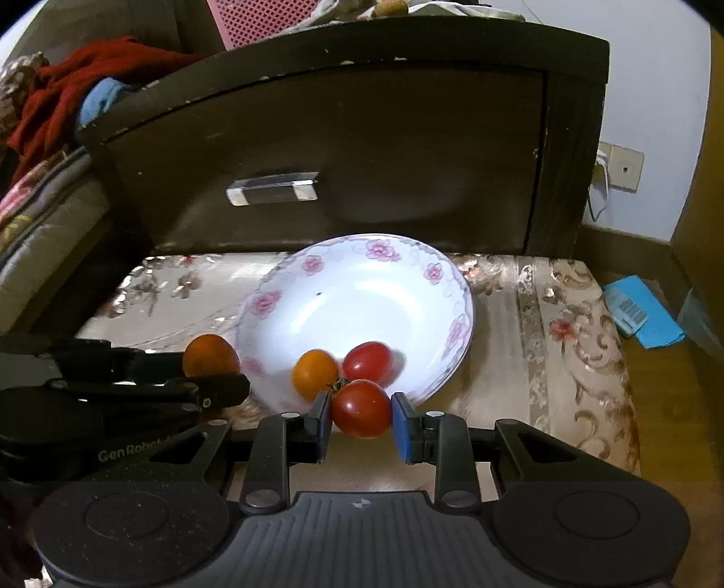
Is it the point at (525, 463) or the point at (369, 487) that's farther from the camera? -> The point at (369, 487)
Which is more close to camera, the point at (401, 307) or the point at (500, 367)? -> The point at (500, 367)
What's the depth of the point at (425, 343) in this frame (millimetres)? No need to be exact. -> 241 millimetres
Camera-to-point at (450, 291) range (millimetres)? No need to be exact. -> 248 millimetres
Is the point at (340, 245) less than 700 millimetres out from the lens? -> Yes
